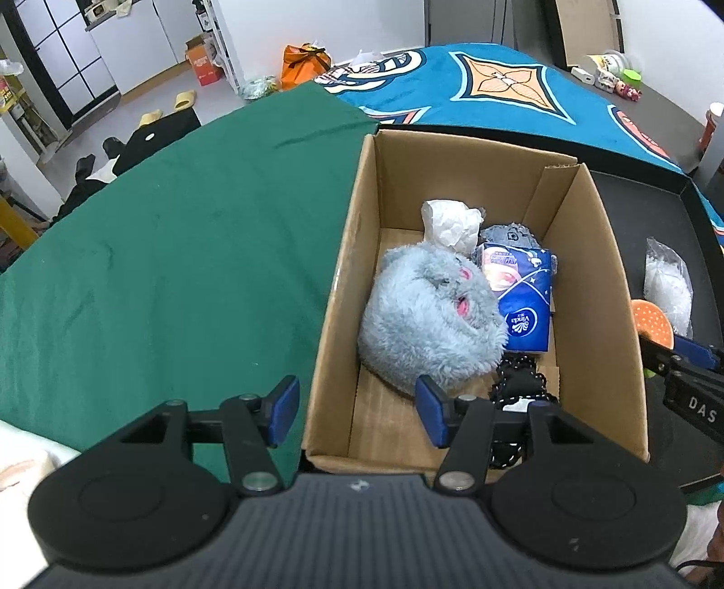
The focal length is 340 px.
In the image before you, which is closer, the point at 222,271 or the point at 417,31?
the point at 222,271

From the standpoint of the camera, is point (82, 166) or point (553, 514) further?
point (82, 166)

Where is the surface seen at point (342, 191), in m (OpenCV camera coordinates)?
(-0.014, -0.104, 0.309)

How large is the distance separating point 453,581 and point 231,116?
20.86 inches

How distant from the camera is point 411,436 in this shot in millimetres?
187

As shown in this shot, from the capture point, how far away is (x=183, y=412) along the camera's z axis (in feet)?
0.272

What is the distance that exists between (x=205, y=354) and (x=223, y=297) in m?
0.051

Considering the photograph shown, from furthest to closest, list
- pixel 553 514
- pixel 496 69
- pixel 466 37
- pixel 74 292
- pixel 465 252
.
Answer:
pixel 466 37 > pixel 496 69 > pixel 74 292 > pixel 465 252 > pixel 553 514

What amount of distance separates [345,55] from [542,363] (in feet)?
4.689

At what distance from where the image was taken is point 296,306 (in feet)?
0.841

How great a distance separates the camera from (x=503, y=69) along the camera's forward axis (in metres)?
0.402

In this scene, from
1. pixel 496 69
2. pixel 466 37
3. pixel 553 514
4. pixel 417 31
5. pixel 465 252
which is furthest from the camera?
pixel 417 31

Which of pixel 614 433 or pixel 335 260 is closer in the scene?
pixel 614 433

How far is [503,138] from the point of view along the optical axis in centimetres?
28.5

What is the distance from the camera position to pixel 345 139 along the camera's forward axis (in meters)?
0.349

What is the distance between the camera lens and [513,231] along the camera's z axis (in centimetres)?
22.4

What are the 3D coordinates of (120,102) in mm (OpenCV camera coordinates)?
(-1716, -1432, 1653)

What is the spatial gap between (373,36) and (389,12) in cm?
14.5

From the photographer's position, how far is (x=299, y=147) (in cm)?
35.4

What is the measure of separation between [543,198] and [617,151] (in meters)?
0.253

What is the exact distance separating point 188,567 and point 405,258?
0.168m

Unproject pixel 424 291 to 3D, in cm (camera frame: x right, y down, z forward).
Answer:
(3.3, -0.5, 16.4)

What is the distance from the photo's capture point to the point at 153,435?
0.076 meters
